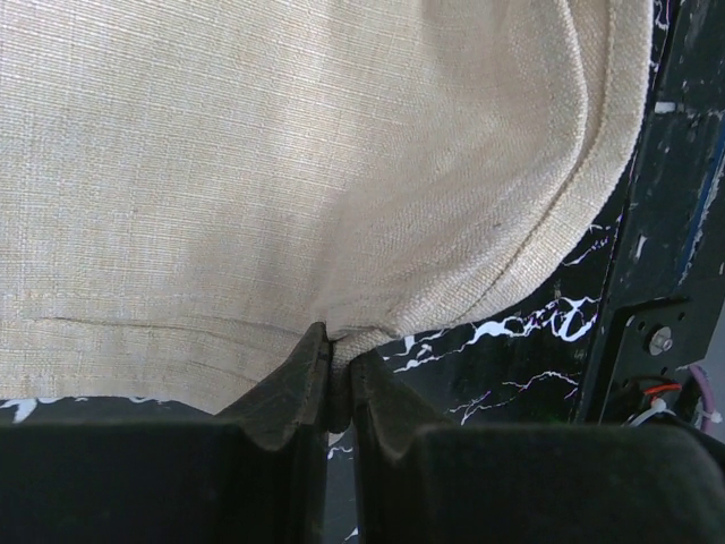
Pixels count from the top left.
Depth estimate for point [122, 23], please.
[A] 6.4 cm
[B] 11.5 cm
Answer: B
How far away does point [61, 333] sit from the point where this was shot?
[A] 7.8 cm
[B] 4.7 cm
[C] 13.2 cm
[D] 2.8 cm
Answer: C
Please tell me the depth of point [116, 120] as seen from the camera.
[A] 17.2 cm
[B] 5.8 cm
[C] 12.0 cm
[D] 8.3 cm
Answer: C
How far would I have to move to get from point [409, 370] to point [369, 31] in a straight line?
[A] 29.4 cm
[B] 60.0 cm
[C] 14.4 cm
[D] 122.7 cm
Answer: C
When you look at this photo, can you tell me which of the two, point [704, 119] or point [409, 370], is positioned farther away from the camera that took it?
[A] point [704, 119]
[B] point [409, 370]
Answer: A
